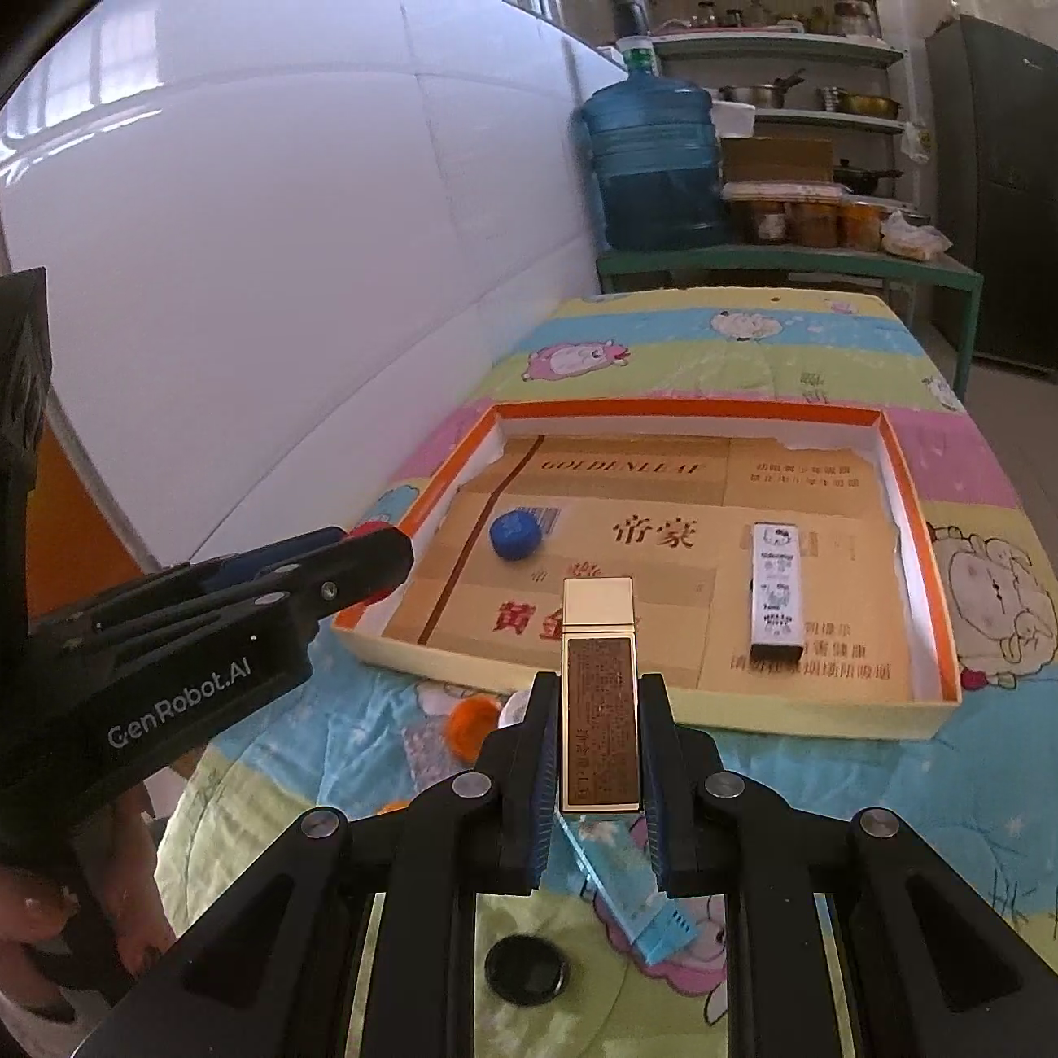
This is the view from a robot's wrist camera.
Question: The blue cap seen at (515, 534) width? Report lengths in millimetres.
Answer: 31

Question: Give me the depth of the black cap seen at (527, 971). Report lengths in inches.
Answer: 5

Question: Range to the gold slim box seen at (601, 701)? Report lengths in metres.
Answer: 0.11

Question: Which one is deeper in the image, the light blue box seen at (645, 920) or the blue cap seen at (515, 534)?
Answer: blue cap

